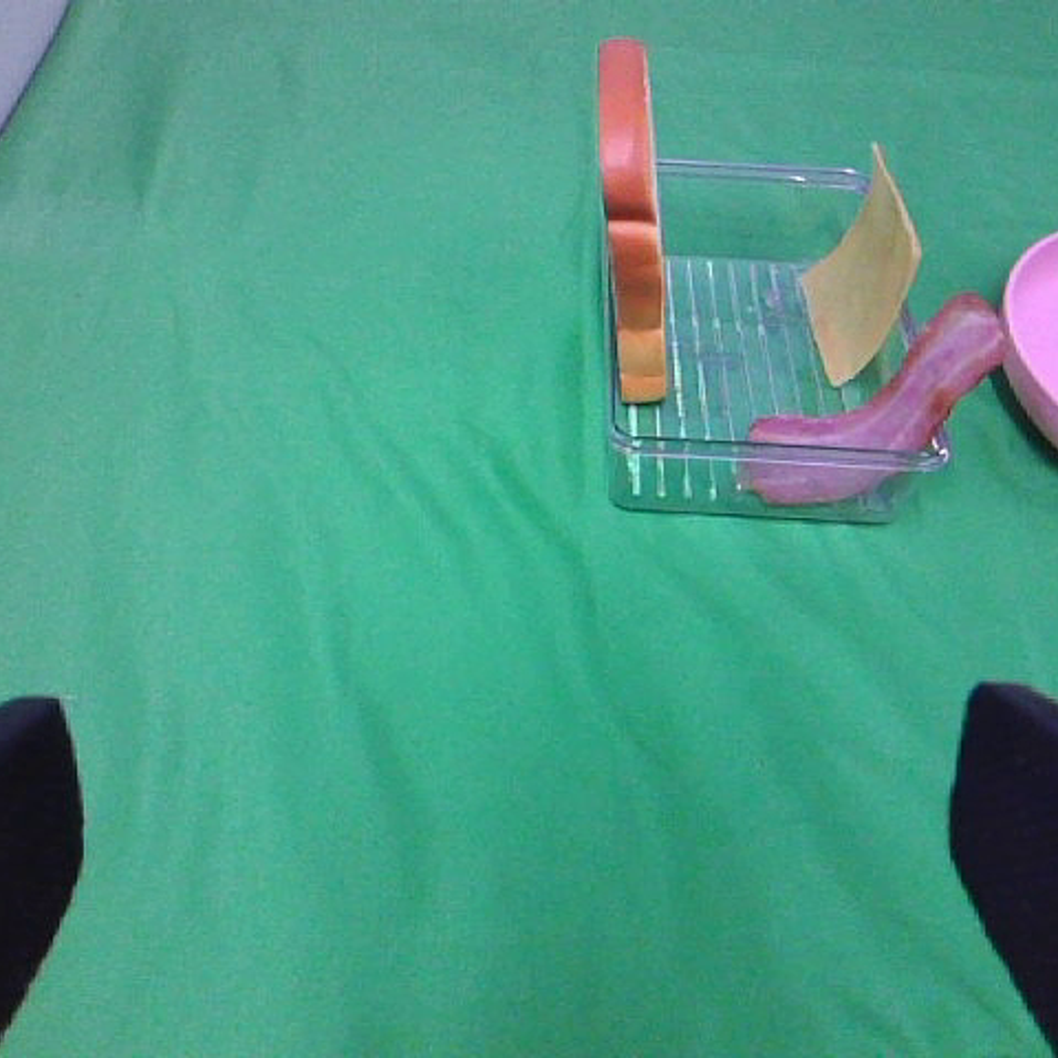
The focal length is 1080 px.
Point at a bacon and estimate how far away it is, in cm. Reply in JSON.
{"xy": [957, 351], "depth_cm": 43.0}
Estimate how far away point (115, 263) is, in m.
0.55
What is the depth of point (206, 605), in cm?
42.2
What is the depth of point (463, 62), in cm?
69.1
